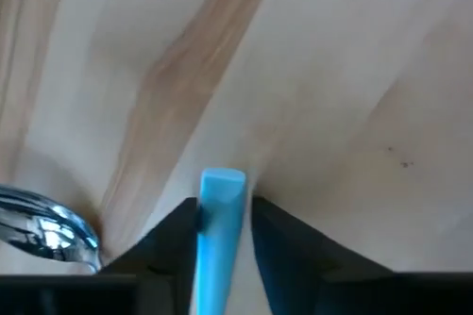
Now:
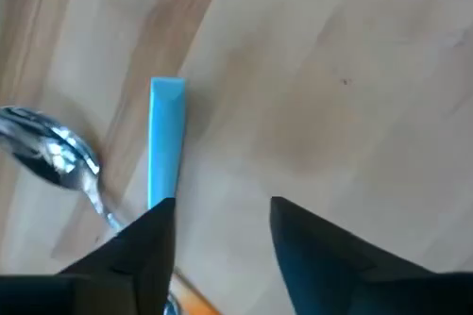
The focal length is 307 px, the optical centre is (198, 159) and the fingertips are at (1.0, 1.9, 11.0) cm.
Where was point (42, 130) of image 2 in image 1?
[36, 210]
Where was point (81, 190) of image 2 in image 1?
[79, 261]
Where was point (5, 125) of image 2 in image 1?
out of view
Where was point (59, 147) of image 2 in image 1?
[55, 225]
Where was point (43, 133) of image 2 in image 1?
[37, 212]
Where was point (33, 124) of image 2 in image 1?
[21, 204]
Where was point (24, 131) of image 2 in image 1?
[7, 212]
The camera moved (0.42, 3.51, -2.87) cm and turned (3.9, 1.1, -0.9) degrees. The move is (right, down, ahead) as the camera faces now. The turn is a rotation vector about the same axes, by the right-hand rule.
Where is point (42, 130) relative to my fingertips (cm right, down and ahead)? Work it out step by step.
Match in image 1: (36, 210)
Lens distortion: small
Without the rotation = (36, 210) rotated by (-3.9, -1.1, 0.9) degrees = (25, 230)
Disparity in y = 230 - 130 = 100 px
Pixels from centre = 230 - 159 = 71 px
Depth = (focal length * move down - pixels from centre * move ahead) / disparity = (307 * 3.51 - 71 * (-2.87)) / 100 = (1077.57 - (-203.77)) / 100 = 1281.34 / 100 = 12.8 cm
Right of the camera = (x - centre x) * depth / focal length = (42 - 198) * 12.8 / 307 = -6.5 cm
Down from the camera = (y - centre y) * depth / focal length = (130 - 159) * 12.8 / 307 = -1.2 cm
From the fingertips = (right, down, depth) - fingertips = (-6.5, -1.2, 12.8) - (1.0, 1.9, 11.0) = (-7.5, -3.1, 1.8) cm
Between the fingers? no
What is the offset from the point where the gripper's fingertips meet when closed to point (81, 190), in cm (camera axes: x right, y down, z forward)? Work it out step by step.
Match in image 1: (79, 261)
Lens distortion: small
Without the rotation = (79, 261) rotated by (-3.9, -1.1, 0.9) degrees = (67, 284)
Disparity in y = 284 - 190 = 94 px
Pixels from centre = 284 - 159 = 125 px
Depth = (focal length * move down - pixels from centre * move ahead) / disparity = (307 * 3.51 - 125 * (-2.87)) / 94 = (1077.57 - (-358.75)) / 94 = 1436.32 / 94 = 15.3 cm
Right of the camera = (x - centre x) * depth / focal length = (81 - 198) * 15.3 / 307 = -5.8 cm
Down from the camera = (y - centre y) * depth / focal length = (190 - 159) * 15.3 / 307 = 1.5 cm
From the fingertips = (right, down, depth) - fingertips = (-5.8, 1.5, 15.3) - (1.0, 1.9, 11.0) = (-6.8, -0.4, 4.3) cm
Between the fingers? no
